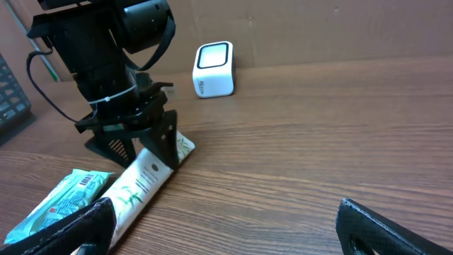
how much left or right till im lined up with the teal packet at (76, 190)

left 21.7 cm

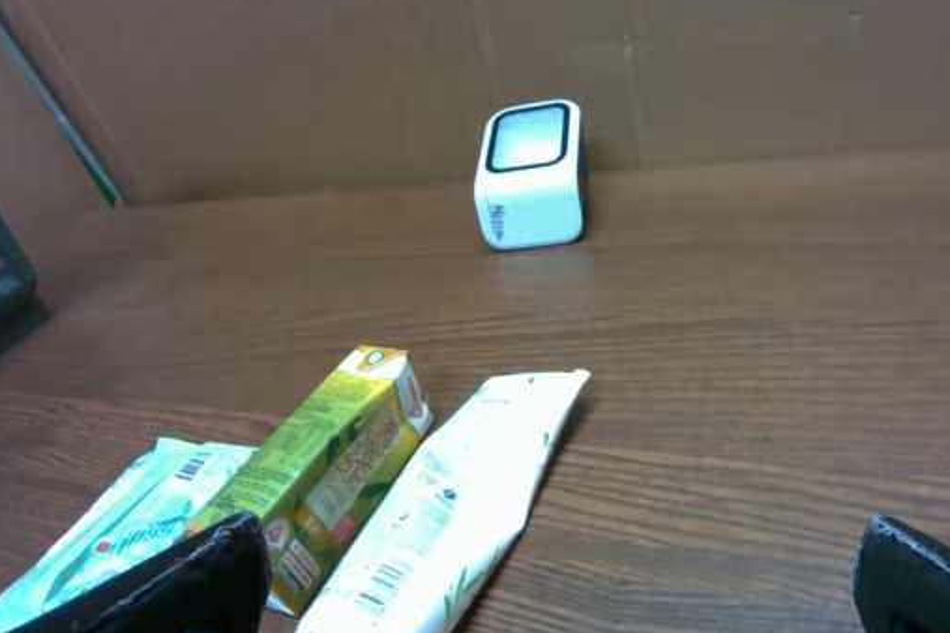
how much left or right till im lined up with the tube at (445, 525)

left 5.2 cm

